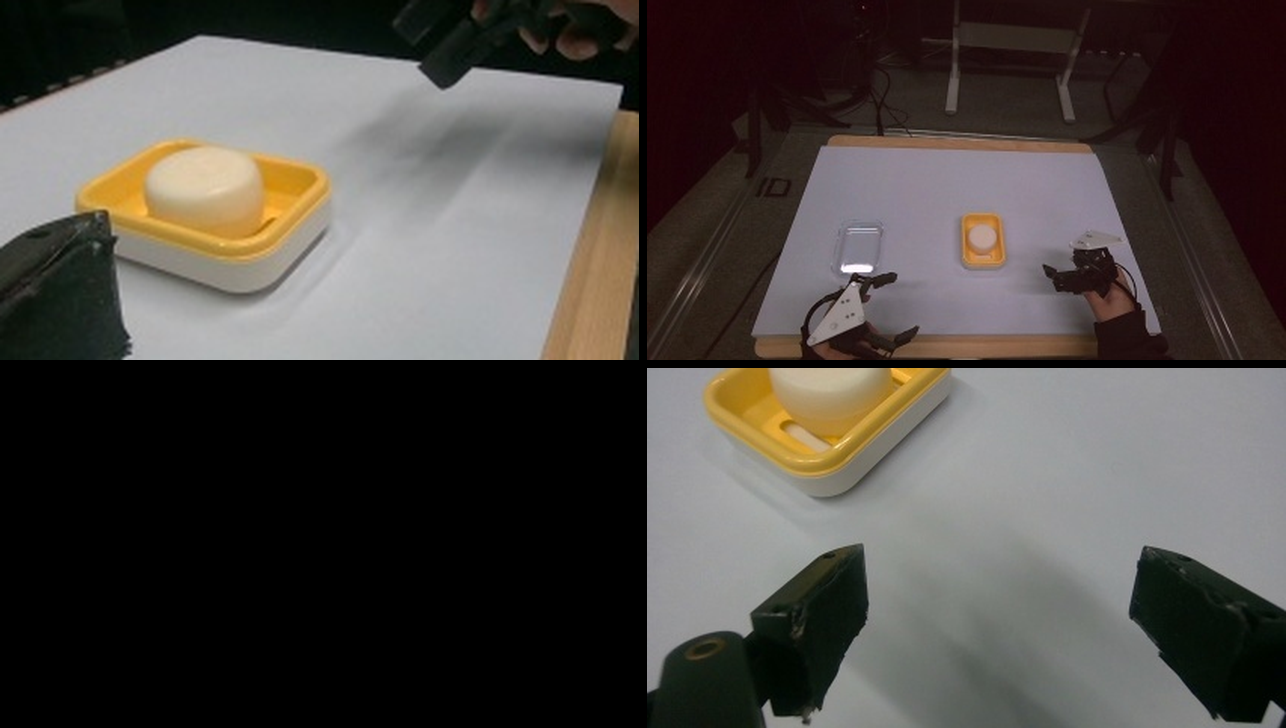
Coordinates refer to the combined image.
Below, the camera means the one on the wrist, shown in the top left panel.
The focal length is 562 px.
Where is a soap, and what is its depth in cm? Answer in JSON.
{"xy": [205, 184], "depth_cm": 29.3}
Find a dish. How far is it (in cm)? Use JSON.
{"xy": [221, 255], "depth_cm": 26.9}
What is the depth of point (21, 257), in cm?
7.3
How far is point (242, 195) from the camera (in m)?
0.30
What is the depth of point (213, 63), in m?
0.63
